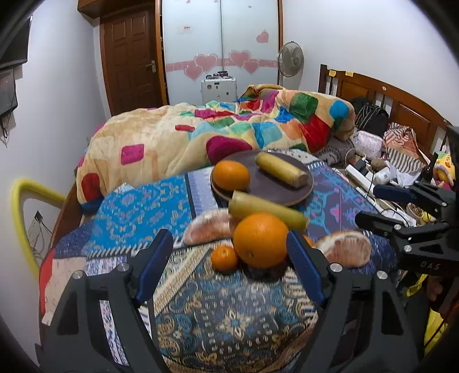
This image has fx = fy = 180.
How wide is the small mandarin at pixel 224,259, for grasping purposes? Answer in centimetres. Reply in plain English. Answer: 3.3 cm, roughly.
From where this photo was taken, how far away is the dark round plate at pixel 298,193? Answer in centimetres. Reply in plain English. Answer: That's 29.2 cm.
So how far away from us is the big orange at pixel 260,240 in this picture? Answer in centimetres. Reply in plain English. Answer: Estimated at 17.0 cm.
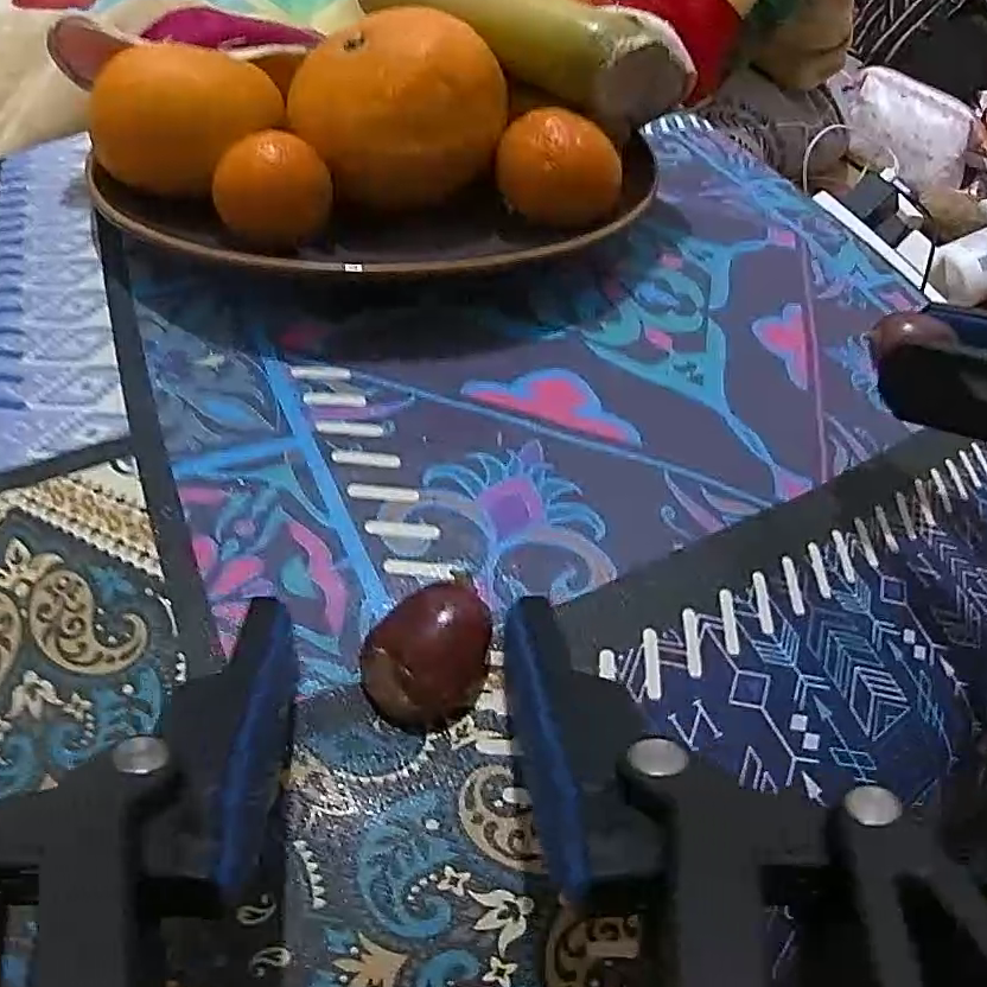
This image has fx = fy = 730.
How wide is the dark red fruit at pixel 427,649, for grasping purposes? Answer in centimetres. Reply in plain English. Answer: 2.5 cm, roughly.
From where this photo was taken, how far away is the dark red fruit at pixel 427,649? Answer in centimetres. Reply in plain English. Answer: That's 11.7 cm.
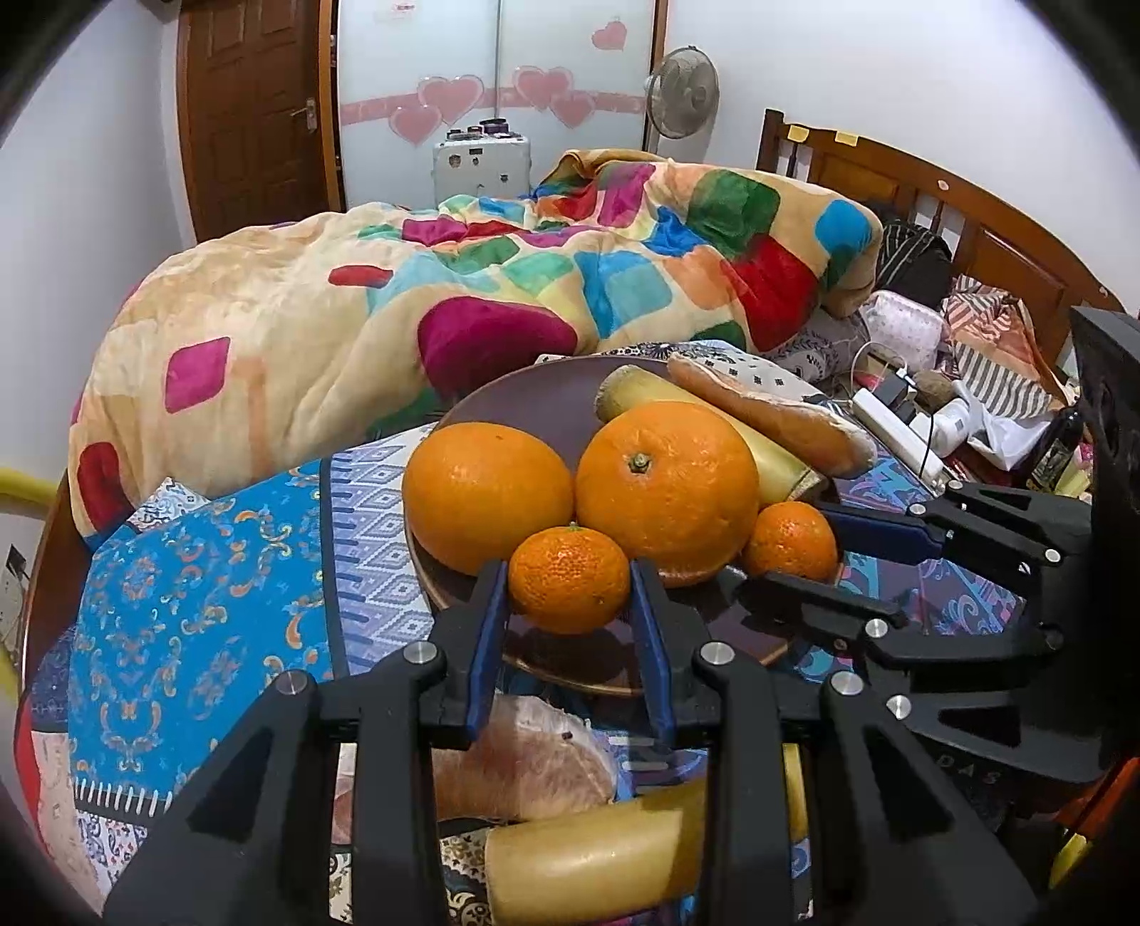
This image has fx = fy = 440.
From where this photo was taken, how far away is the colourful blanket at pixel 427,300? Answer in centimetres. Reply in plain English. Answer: That's 36.3 cm.
